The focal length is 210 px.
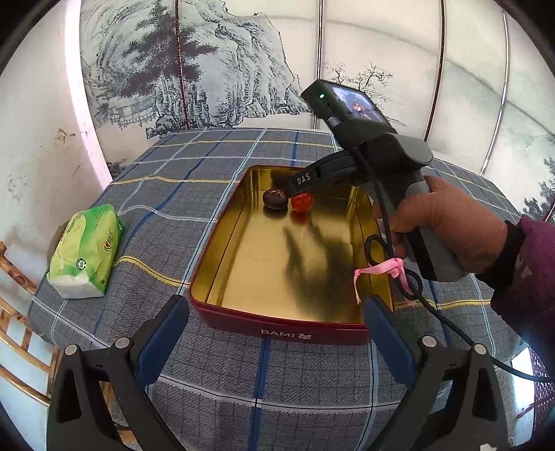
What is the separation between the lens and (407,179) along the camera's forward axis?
15.2cm

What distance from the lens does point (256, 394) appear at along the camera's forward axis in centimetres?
14.5

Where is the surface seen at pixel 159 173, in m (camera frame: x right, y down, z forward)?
(-0.263, -0.140, 0.414)

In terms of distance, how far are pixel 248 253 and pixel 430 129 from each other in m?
0.929

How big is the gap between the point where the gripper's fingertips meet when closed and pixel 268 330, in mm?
57

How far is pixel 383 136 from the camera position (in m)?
0.129

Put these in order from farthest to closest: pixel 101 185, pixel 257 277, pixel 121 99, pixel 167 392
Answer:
1. pixel 101 185
2. pixel 121 99
3. pixel 257 277
4. pixel 167 392

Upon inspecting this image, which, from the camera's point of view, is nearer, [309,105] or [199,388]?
[199,388]

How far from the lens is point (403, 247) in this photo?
171mm

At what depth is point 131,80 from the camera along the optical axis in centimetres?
51.4

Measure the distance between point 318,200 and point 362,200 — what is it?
0.253ft

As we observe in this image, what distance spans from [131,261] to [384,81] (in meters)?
0.910

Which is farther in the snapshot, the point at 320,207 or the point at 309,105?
the point at 320,207

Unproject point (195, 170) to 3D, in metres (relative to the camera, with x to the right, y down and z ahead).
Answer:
(-0.172, -0.139, 0.417)

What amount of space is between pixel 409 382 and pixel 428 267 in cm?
13.3

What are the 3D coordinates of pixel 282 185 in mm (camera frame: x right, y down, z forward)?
(11, -81, 339)

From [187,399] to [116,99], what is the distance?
3.289 feet

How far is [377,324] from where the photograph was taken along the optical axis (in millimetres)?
86

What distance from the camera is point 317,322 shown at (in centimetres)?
14.9

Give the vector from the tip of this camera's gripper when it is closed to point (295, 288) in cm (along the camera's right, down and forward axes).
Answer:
(2.1, 2.2, 9.4)

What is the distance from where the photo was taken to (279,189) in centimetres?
31.6

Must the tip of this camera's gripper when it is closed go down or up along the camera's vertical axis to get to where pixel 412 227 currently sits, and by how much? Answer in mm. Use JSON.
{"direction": "up", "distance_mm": 42}

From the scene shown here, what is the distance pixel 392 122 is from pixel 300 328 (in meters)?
0.867

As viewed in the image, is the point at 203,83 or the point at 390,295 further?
the point at 203,83

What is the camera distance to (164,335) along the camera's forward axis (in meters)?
0.076

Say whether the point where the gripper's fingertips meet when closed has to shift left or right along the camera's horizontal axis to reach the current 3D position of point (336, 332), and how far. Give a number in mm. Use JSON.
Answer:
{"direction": "right", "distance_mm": 49}

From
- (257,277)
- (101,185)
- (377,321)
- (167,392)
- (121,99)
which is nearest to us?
(377,321)
